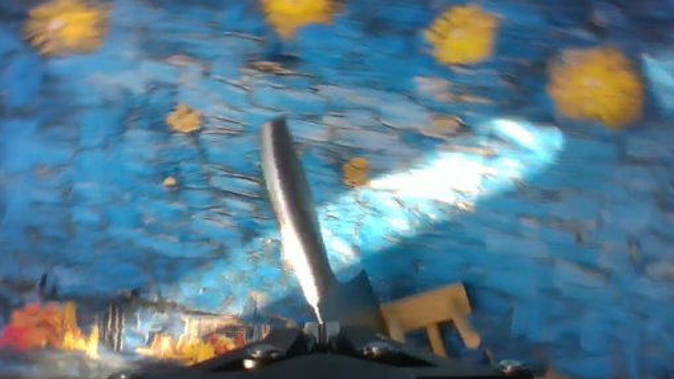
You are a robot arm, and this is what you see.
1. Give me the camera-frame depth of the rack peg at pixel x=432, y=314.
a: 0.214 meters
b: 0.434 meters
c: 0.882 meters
b: 0.434 meters
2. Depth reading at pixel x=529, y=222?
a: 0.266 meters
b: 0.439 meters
b: 0.439 meters
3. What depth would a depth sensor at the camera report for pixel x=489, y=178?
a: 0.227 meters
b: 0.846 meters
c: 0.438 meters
c: 0.438 meters
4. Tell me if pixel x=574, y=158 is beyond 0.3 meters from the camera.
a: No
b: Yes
b: Yes
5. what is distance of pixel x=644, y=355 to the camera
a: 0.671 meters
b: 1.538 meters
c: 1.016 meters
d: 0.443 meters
d: 0.443 meters
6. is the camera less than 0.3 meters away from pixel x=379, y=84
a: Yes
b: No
b: No
